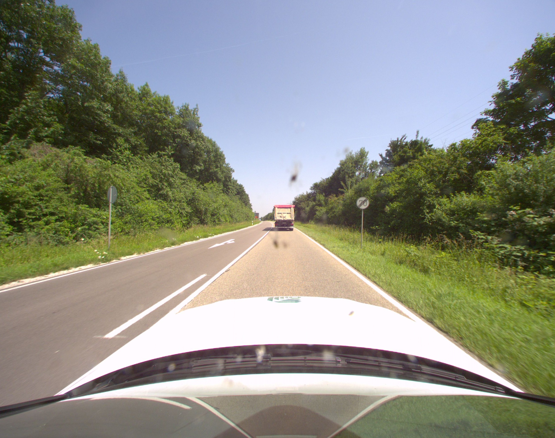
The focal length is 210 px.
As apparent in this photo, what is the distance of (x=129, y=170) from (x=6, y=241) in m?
10.2

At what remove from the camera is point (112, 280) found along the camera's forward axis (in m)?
5.24

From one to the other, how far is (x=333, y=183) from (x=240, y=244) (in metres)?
40.9

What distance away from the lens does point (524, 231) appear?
621 cm

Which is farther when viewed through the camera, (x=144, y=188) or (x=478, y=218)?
(x=144, y=188)

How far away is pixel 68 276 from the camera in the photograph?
5.58 metres

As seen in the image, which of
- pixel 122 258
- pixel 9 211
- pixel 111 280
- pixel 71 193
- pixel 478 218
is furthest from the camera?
pixel 71 193

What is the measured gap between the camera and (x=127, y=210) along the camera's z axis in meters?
14.5

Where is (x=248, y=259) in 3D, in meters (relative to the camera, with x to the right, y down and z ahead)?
(-1.26, 1.57, 7.83)

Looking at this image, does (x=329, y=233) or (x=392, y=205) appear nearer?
(x=392, y=205)

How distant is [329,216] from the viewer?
2882 centimetres

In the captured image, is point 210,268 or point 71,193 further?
point 71,193

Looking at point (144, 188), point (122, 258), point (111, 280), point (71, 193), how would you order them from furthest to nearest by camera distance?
point (144, 188), point (71, 193), point (122, 258), point (111, 280)

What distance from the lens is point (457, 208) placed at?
9126 mm

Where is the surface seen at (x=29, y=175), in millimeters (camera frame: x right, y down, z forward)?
(-12807, -2132, 10539)

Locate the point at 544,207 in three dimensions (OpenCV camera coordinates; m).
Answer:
(7.89, -0.31, 6.24)

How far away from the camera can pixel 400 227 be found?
1242 centimetres

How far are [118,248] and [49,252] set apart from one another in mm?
2024

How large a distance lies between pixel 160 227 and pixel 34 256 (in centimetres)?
1190

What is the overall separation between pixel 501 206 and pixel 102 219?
19.4 m

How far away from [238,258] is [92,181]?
11993mm

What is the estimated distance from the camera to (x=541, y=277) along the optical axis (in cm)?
513

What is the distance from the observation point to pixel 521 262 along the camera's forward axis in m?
5.50
